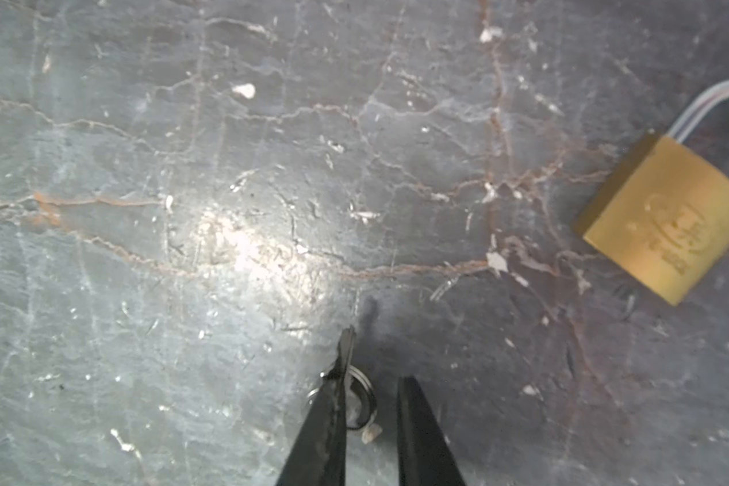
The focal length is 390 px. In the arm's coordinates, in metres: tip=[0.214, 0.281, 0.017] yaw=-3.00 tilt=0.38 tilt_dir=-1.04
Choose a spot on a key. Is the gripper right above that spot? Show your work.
Key: at (363, 404)
Spot straight below the gripper: (371, 390)
Offset right in the image ≈ -0.003 m
Offset up in the image ≈ -0.005 m
Image right, in the arm's axes = (cos(yaw), sin(yaw)) = (cos(-3.00), sin(-3.00)) = (-0.990, -0.141)
Image up, in the arm's axes = (-sin(yaw), cos(yaw)) = (0.141, -0.990)
Move = offset right × image right + offset up × image up = -0.003 × (-0.990, -0.141) + (-0.005) × (0.141, -0.990) = (0.002, 0.005) m
New position = tip + move = (0.214, 0.281) + (0.002, 0.005) = (0.216, 0.286) m
Distance to move = √(0.002² + 0.005²) = 0.005 m
Lined up (within 0.02 m)? 0.005 < 0.02, so yes
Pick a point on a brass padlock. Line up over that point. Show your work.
Brass padlock: at (667, 215)
Spot straight below the gripper: (371, 390)
Offset right in the image ≈ 0.060 m
Offset up in the image ≈ 0.047 m
Image right, in the arm's axes = (cos(yaw), sin(yaw)) = (cos(-3.00), sin(-3.00)) = (-0.990, -0.141)
Image up, in the arm's axes = (-sin(yaw), cos(yaw)) = (0.141, -0.990)
Move = offset right × image right + offset up × image up = 0.060 × (-0.990, -0.141) + 0.047 × (0.141, -0.990) = (-0.053, -0.055) m
New position = tip + move = (0.214, 0.281) + (-0.053, -0.055) = (0.161, 0.226) m
Distance to move = √((-0.053)² + (-0.055)²) = 0.076 m
Lined up to begin with (within 0.02 m)? 0.076 ≥ 0.02, so no
